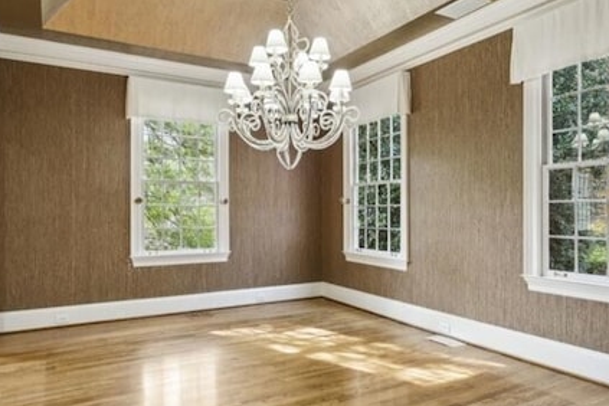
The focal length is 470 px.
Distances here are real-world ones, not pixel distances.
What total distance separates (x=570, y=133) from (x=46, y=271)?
4942 mm

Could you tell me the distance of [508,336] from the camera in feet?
12.8

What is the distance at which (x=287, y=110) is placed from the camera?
3.50m

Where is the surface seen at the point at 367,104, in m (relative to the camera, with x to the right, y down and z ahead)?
(0.73, -1.13, 5.46)

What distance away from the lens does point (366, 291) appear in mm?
5619

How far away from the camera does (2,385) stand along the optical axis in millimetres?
3216

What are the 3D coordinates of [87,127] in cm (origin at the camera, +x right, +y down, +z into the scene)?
(-231, -80, 500)

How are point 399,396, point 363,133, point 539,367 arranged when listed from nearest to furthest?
1. point 399,396
2. point 539,367
3. point 363,133

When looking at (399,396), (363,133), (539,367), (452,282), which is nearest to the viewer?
(399,396)

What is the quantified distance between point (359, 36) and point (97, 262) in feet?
11.8

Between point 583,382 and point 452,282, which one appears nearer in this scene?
point 583,382

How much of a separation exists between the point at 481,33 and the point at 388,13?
2.73 ft

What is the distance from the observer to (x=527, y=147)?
12.4ft

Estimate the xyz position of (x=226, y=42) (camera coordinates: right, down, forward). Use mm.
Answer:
(-835, -1719, 5083)

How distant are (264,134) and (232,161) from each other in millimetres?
692

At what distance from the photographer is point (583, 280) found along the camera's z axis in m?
3.44

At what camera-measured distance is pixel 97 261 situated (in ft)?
16.5

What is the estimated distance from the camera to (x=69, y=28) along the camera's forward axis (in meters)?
4.39

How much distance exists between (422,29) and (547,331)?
2797mm

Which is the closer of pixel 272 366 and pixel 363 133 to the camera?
pixel 272 366

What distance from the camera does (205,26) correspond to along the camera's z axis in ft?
16.0

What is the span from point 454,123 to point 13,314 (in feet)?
15.3
